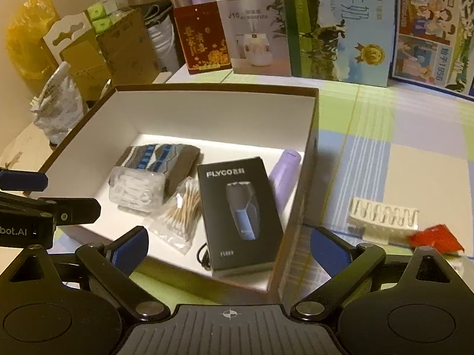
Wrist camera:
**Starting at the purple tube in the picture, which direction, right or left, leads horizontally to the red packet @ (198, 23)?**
left

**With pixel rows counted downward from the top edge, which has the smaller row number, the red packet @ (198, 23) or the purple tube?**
the red packet

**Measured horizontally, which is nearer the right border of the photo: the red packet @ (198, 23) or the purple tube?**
the purple tube

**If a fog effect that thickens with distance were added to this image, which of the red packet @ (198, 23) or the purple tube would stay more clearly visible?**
the purple tube

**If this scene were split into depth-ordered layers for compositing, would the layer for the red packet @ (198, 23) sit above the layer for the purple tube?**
no

